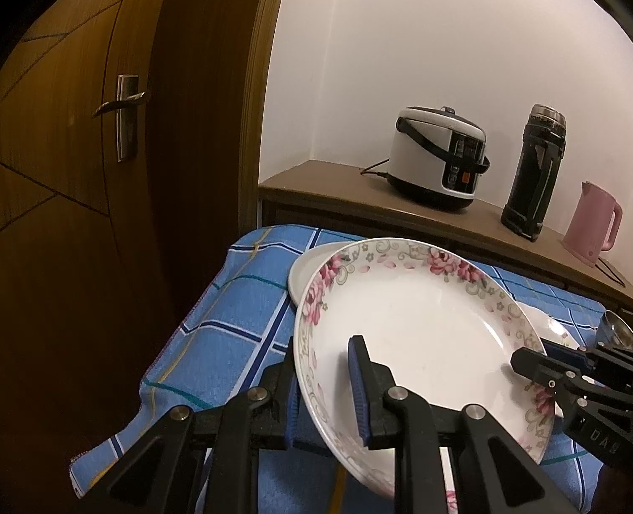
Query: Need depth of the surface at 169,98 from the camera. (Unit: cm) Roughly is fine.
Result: about 33 centimetres
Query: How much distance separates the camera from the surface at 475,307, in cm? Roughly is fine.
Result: about 17 centimetres
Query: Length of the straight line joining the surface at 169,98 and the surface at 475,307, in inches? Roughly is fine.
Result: about 20 inches
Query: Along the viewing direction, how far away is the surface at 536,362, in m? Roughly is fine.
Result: about 0.11 metres
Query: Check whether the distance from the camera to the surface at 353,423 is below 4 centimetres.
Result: no
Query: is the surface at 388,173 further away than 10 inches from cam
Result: yes
